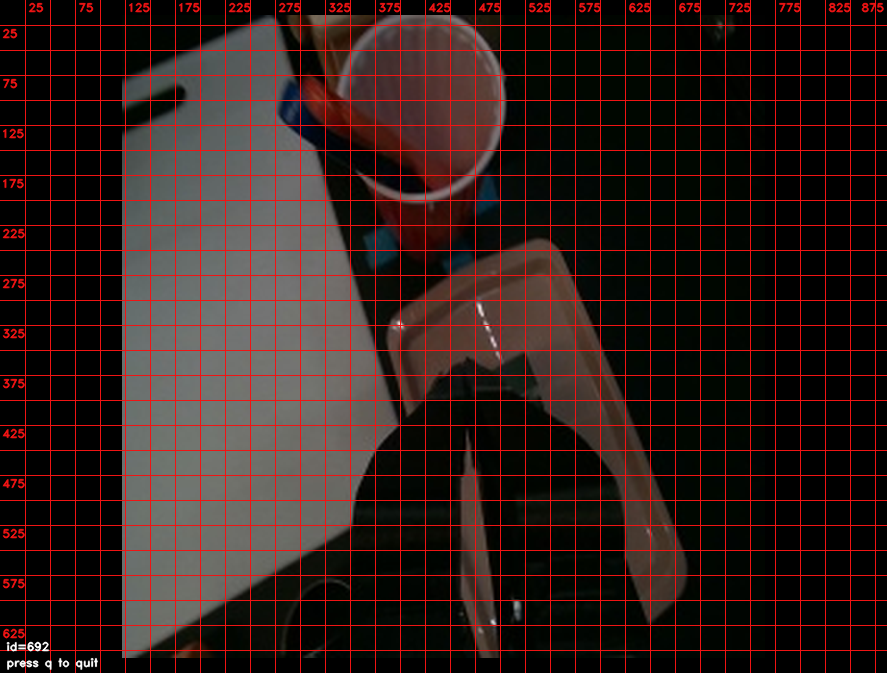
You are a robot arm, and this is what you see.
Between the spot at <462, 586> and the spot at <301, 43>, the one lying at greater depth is the spot at <301, 43>.
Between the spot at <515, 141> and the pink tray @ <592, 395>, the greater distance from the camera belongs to the spot at <515, 141>.
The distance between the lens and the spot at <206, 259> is 34.4 cm.
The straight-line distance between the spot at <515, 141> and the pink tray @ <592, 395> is 18.9 cm.
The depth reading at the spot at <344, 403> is 31.3 cm.
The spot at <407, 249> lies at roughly 32.7 cm from the camera.
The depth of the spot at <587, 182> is 35.8 cm.
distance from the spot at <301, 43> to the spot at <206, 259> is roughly 19.5 cm
